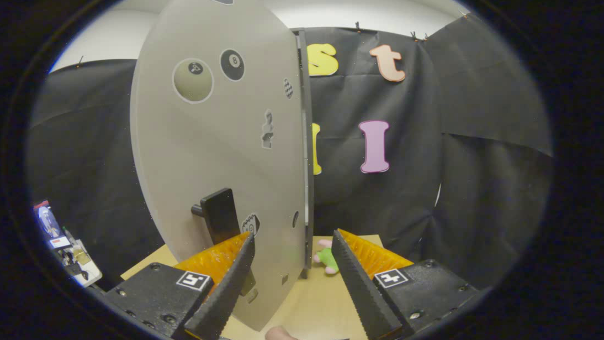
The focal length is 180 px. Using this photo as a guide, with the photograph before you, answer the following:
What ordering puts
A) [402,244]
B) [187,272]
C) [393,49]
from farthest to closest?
[402,244] → [393,49] → [187,272]

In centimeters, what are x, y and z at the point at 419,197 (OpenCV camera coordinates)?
(69.8, 18.9, 87.2)

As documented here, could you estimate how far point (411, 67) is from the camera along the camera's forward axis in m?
0.683

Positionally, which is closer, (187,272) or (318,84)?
(187,272)

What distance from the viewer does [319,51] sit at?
75.7 cm

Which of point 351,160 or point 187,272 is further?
point 351,160

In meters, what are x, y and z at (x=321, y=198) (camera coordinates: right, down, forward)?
(0.108, 0.181, 0.984)

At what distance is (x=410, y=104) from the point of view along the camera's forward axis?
29.91 inches

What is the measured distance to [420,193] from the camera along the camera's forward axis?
866mm

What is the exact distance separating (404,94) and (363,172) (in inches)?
21.64

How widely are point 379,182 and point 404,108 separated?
0.482m

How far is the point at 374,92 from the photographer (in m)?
0.788

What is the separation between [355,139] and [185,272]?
91.6 centimetres

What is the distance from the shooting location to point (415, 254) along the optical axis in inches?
36.67

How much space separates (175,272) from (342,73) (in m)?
1.009

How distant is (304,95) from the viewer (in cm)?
38.5

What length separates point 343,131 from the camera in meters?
0.878

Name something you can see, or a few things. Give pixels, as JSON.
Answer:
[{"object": "light wooden tabletop", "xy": [314, 299]}]
